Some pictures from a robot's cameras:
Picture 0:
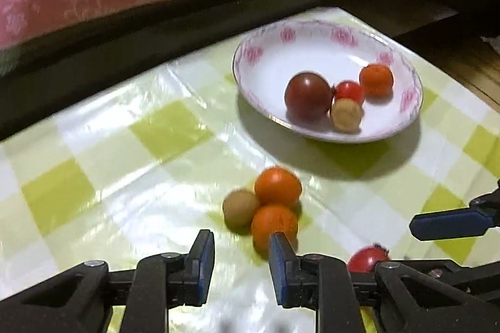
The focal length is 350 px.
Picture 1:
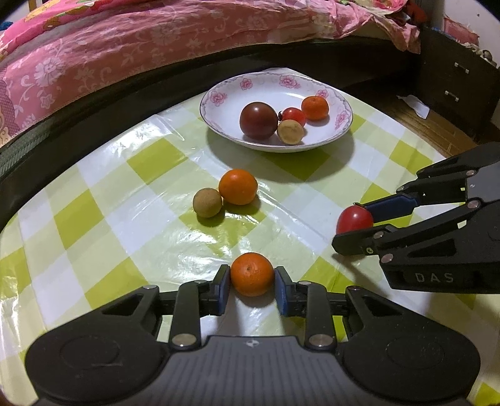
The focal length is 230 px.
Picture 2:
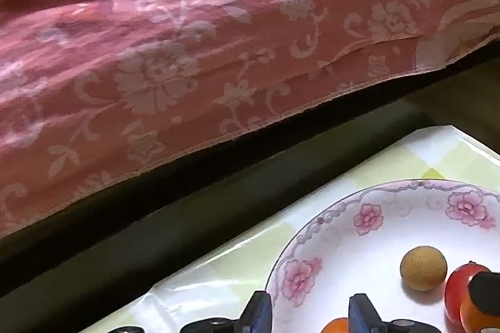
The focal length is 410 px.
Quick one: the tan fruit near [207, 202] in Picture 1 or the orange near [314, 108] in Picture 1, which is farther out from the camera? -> Looking at the orange near [314, 108] in Picture 1 and the tan fruit near [207, 202] in Picture 1, the one further back is the orange.
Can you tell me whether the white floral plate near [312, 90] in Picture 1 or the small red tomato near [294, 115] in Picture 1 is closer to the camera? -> Out of the white floral plate near [312, 90] in Picture 1 and the small red tomato near [294, 115] in Picture 1, closest to the camera is the small red tomato.
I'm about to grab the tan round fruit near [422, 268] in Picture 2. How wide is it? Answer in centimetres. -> Side to side, the width of the tan round fruit near [422, 268] in Picture 2 is about 2.7 cm.
